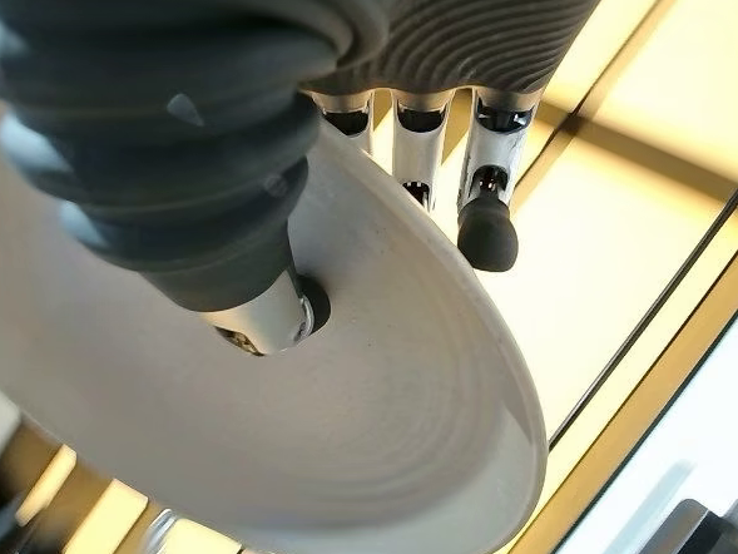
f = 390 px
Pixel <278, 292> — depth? about 9.0 centimetres
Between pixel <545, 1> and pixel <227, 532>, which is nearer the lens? pixel <545, 1>
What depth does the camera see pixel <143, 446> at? about 19.8 centimetres
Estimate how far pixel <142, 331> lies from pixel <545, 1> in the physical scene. about 19.9 centimetres
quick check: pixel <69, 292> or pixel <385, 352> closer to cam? pixel <385, 352>
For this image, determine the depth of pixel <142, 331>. about 19.0 centimetres
